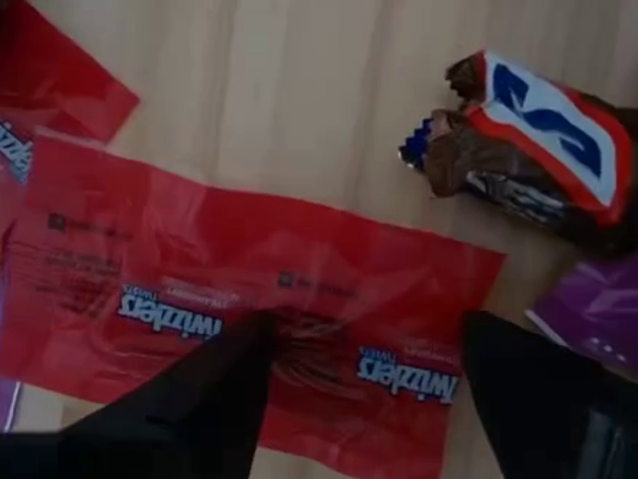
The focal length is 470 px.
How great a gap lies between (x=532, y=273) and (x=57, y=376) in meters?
0.116

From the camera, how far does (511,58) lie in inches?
3.87

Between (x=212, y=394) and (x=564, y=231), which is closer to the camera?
(x=212, y=394)

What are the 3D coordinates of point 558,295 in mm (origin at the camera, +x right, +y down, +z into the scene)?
(49, 11, 95)

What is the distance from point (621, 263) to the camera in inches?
3.49

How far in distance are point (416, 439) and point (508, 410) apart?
0.028 meters

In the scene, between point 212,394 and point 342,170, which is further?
point 342,170

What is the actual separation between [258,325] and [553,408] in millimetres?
55

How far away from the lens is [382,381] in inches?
4.14

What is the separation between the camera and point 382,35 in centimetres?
10.2

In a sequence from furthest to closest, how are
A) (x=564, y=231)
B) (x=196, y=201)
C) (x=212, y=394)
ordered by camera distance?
(x=196, y=201)
(x=564, y=231)
(x=212, y=394)

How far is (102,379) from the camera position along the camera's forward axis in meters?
0.115

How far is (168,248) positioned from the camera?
0.111 m

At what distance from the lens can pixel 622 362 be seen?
9.3 cm

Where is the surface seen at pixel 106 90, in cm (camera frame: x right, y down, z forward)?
(-5.1, -3.5, 11.2)

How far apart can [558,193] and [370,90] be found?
44 mm

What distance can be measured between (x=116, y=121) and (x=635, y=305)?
0.387ft

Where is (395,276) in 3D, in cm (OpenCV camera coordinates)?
(1.7, 0.8, 10.4)

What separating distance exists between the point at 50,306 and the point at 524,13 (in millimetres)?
128

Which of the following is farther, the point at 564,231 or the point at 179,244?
the point at 179,244

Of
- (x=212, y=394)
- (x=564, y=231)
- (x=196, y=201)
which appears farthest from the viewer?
(x=196, y=201)

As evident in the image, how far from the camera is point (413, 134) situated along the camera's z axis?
10.1cm

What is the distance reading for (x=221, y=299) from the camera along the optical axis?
0.360 feet
